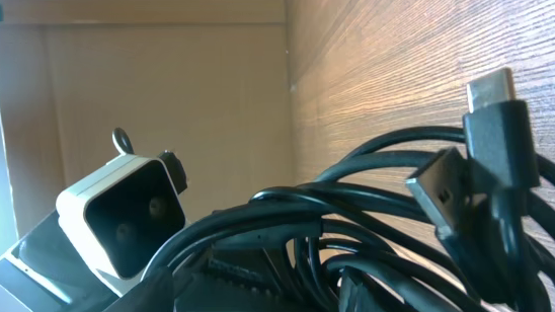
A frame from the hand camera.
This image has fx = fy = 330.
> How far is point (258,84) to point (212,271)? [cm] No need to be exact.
73 cm
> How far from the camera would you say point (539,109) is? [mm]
178 mm
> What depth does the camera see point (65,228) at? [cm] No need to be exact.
13 cm
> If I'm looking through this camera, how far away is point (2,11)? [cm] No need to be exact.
77 cm
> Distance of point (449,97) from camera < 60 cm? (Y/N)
Y
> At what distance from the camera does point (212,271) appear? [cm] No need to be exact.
14 cm
